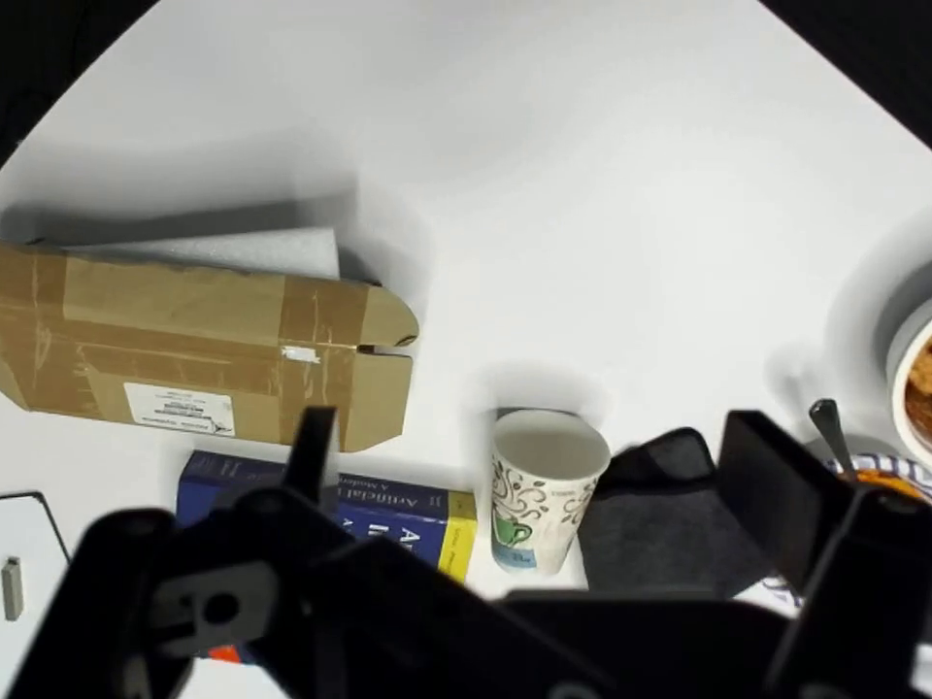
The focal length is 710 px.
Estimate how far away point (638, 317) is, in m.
0.546
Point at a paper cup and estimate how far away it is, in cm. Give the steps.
Location: (541, 505)
Endpoints: (549, 410), (549, 575)
Span in the image = 575 - 410 = 165 px
True span ≈ 13.1 cm
Depth = focal length × true span / span in the image = 710 × 13.1 / 165 = 56.4 cm
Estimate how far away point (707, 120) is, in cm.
48.7
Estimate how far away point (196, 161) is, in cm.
51.6
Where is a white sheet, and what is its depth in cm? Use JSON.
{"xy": [249, 254], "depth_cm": 46.0}
